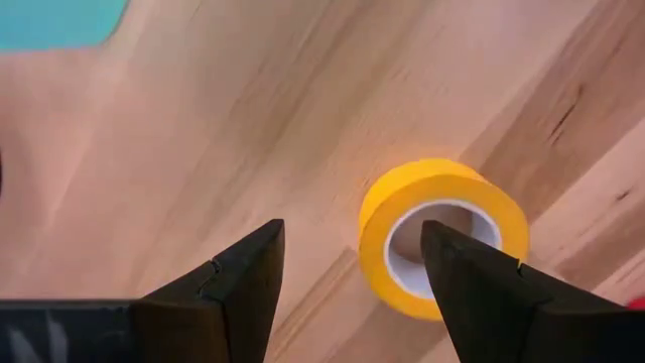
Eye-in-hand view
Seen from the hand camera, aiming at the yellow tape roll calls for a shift up.
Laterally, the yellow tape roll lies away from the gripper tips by 2.8 centimeters to the right.
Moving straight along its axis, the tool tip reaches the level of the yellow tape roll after 1.1 centimeters.
